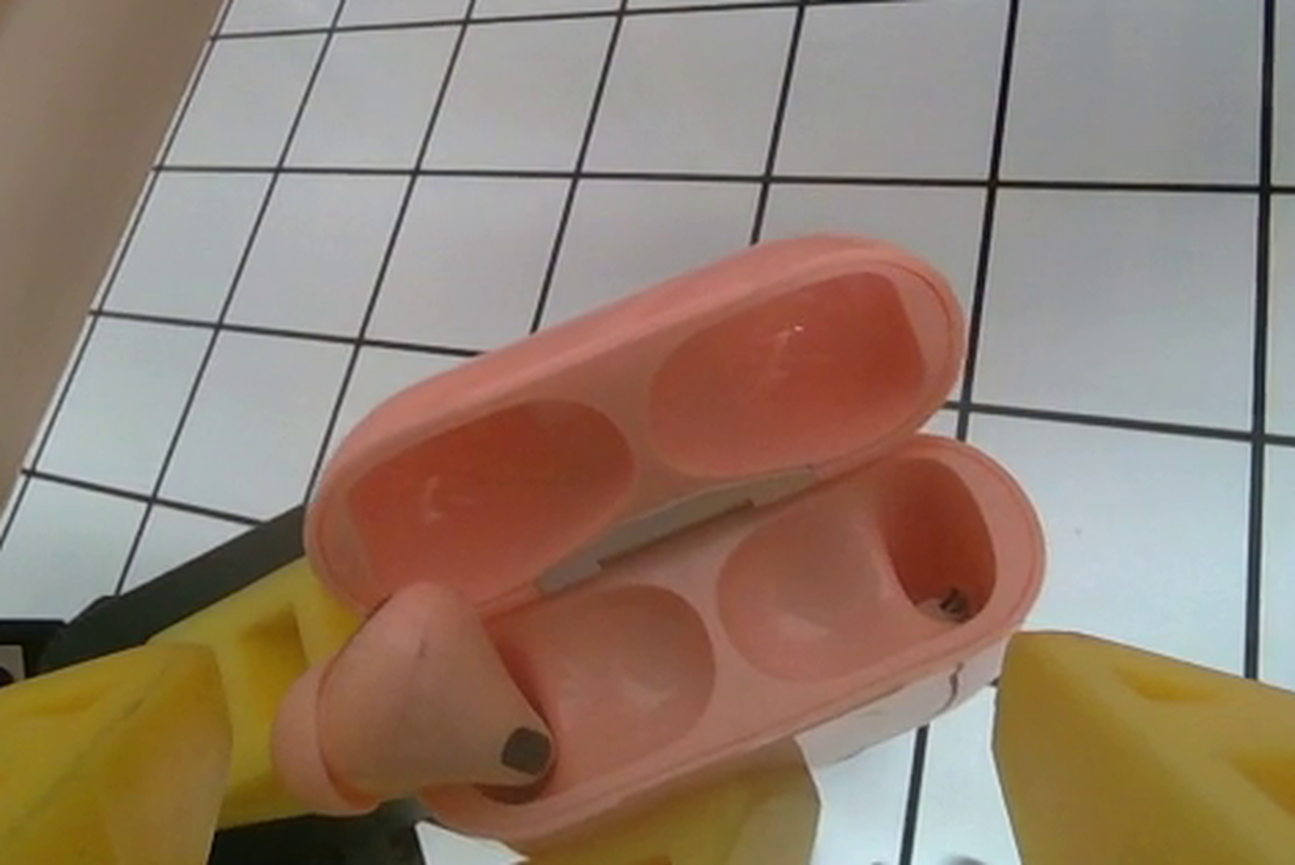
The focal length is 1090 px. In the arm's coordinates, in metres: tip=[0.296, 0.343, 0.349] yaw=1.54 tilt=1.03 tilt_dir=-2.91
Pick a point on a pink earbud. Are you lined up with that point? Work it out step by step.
Pink earbud: pixel (426, 696)
Going straight down, the gripper lands at: (638, 706)
Error right in the image ≈ -0.012 m
Error up in the image ≈ 0.000 m
Image right, in the arm's axes = (cos(yaw), sin(yaw)) = (cos(1.54), sin(1.54)) = (0.031, 1.000)
Image up, in the arm's axes = (-sin(yaw), cos(yaw)) = (-1.000, 0.031)
Move = error right × image right + error up × image up = -0.012 × (0.031, 1.000) + 0.000 × (-1.000, 0.031) = (0.000, -0.012) m
Goal = tip + move = (0.296, 0.343) + (0.000, -0.012) = (0.296, 0.331) m
Length of the move = √(0.000² + (-0.012)²) = 0.012 m
Lined up (within 0.02 m)? 0.012 < 0.02, so yes
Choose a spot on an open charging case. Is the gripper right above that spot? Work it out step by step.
Open charging case: pixel (791, 372)
Going straight down, the gripper lands at: (638, 706)
Error right in the image ≈ 0.020 m
Error up in the image ≈ 0.026 m
Image right, in the arm's axes = (cos(yaw), sin(yaw)) = (cos(1.54), sin(1.54)) = (0.031, 1.000)
Image up, in the arm's axes = (-sin(yaw), cos(yaw)) = (-1.000, 0.031)
Move = error right × image right + error up × image up = 0.020 × (0.031, 1.000) + 0.026 × (-1.000, 0.031) = (-0.025, 0.021) m
Goal = tip + move = (0.296, 0.343) + (-0.025, 0.021) = (0.271, 0.364) m
Length of the move = √((-0.025)² + 0.021²) = 0.033 m
Lined up (within 0.02 m)? 0.033 ≥ 0.02, so no
